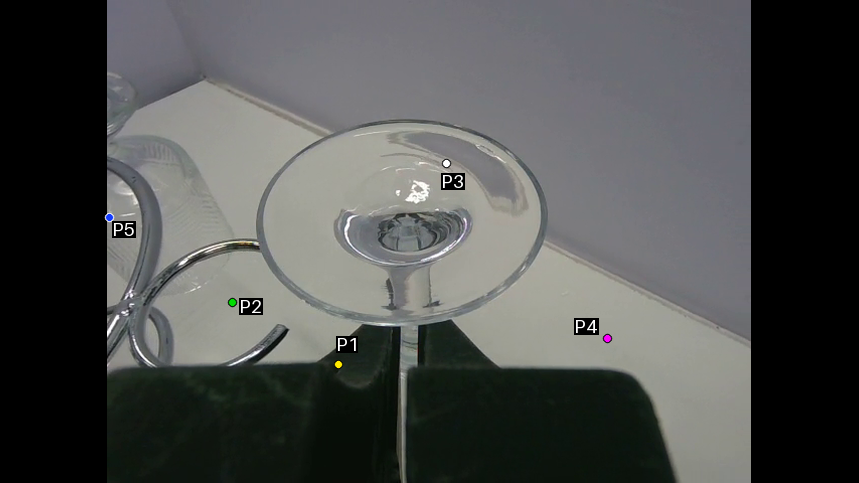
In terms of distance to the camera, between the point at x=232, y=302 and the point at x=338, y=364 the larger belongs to the point at x=232, y=302.
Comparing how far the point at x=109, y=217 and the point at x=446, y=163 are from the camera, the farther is the point at x=109, y=217.
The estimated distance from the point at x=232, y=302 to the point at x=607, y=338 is 35.8cm.
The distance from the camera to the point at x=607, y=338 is 35.8cm.
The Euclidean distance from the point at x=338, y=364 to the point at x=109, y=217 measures 18.7cm.
